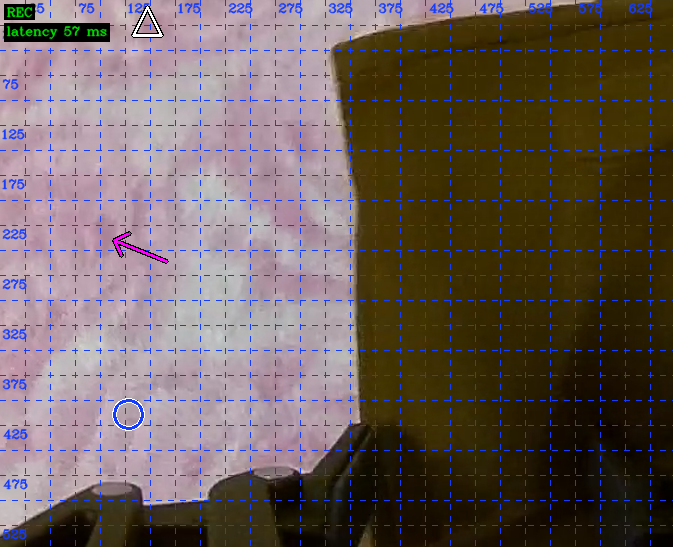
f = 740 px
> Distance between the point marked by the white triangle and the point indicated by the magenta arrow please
8.9 cm
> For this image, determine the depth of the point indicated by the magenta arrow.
23.3 cm
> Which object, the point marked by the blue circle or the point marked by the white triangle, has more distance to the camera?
The point marked by the white triangle
